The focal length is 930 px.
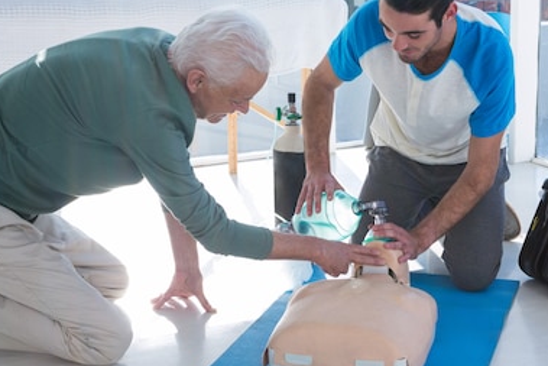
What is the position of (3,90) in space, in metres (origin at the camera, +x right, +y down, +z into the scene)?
(-0.60, -0.21, 2.08)

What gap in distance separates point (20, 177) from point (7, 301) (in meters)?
0.31

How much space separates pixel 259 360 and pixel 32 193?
657mm

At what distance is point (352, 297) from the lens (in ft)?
6.63

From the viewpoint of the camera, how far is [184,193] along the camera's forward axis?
1.94 metres

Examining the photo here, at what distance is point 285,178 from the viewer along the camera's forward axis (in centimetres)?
326

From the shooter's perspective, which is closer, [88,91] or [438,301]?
[88,91]

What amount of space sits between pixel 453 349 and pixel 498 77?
26.5 inches

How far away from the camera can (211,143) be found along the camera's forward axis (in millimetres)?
4402

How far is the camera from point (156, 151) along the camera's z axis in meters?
1.91

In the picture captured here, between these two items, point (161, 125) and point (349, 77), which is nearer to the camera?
point (161, 125)

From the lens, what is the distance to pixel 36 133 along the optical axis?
2035 mm

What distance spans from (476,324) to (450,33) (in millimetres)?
734

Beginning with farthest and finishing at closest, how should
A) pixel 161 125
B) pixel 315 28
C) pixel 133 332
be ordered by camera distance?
pixel 315 28, pixel 133 332, pixel 161 125

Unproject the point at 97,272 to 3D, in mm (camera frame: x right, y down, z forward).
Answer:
(-472, 240, 2493)

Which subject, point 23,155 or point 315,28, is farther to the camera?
point 315,28

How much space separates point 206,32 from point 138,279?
1108 millimetres

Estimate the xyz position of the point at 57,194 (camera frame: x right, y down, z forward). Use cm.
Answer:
(-51, 3, 220)

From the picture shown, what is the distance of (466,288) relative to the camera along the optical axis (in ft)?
8.44

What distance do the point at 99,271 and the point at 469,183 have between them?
1006mm

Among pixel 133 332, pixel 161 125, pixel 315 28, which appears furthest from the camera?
pixel 315 28

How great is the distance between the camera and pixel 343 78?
2.55 m

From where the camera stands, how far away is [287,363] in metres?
1.97
